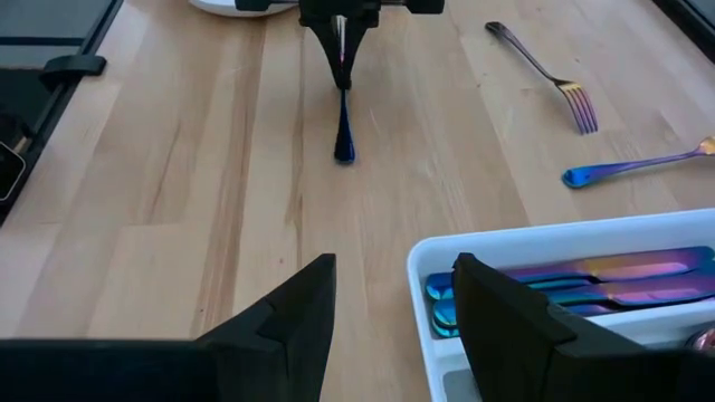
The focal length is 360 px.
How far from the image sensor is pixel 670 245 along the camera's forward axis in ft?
0.881

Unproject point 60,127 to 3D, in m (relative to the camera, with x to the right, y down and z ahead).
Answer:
(-0.281, -0.071, 0.336)

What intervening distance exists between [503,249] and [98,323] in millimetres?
276

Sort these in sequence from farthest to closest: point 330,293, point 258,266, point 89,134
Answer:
point 89,134
point 258,266
point 330,293

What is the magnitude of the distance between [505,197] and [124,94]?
38.3 centimetres

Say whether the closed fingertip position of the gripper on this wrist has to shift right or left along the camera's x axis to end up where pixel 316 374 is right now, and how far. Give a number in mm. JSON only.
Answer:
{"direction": "left", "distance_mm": 20}

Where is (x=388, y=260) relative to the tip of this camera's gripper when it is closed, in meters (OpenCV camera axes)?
(0.011, 0.025, 0.165)

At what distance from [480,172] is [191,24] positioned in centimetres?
38.2

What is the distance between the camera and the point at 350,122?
35.3 cm

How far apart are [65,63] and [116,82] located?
6.0 cm

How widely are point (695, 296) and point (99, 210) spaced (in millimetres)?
451

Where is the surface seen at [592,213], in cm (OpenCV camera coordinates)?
(19.7, 0.9, 30.3)

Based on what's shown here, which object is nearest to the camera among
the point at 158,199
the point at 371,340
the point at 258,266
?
the point at 371,340

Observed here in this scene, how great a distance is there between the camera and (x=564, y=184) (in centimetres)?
32.0

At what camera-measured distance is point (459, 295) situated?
0.095 metres

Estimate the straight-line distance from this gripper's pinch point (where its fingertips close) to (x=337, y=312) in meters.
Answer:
0.155

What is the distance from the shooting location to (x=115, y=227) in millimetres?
281

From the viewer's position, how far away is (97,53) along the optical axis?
15.71 inches

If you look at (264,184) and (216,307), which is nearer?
(216,307)

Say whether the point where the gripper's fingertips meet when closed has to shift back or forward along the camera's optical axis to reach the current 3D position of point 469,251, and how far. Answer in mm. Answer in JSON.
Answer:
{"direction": "forward", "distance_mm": 131}

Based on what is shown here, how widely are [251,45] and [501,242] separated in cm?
35.0

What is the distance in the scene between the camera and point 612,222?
9.79 inches

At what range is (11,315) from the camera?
0.793 feet

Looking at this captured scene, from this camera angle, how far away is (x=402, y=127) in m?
0.352

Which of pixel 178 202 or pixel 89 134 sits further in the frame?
pixel 89 134

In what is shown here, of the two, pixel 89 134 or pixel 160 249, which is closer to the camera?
pixel 160 249

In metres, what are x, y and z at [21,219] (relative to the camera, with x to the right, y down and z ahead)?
(-0.267, 0.013, 0.282)
